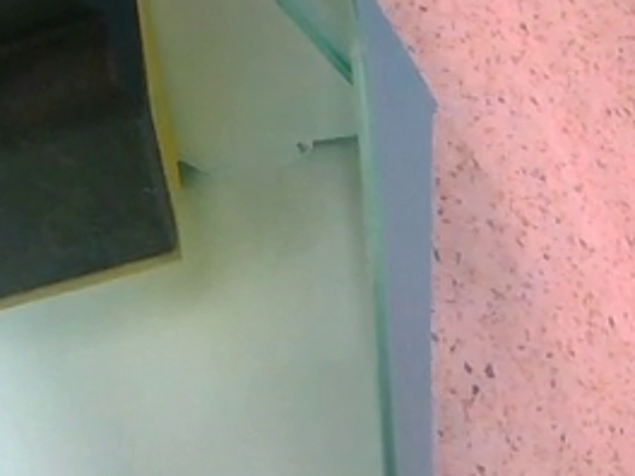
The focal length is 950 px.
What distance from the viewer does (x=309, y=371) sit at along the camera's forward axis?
13.3cm

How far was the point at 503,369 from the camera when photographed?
11.00 inches

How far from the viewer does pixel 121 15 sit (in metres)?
0.08

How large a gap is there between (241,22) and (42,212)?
1.46 inches

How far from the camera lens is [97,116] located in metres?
0.08

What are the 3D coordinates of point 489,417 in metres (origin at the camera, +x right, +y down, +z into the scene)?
(0.050, 0.052, 0.269)

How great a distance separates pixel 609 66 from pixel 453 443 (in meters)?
0.19

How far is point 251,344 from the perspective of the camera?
13.8 cm

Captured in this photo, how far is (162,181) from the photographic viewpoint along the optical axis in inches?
3.72

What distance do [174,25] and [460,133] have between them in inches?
7.49

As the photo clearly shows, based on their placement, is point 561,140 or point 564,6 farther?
point 564,6

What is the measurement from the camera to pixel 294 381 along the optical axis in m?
0.13

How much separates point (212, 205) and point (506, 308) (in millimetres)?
165

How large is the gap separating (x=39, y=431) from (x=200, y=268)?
1.68 inches

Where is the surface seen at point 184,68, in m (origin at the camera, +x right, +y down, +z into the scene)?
(-0.017, -0.022, 0.125)

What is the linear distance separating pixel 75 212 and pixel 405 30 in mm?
215

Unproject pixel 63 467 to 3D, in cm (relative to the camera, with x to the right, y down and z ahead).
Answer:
(-4.1, 3.7, 15.5)

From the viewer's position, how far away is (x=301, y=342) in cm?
13.4

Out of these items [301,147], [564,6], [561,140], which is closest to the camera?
[301,147]

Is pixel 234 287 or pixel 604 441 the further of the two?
pixel 604 441

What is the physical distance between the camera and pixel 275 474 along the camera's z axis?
0.438 ft

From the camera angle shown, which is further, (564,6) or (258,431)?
(564,6)

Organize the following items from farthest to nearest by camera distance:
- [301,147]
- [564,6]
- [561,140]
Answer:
[564,6] > [561,140] > [301,147]
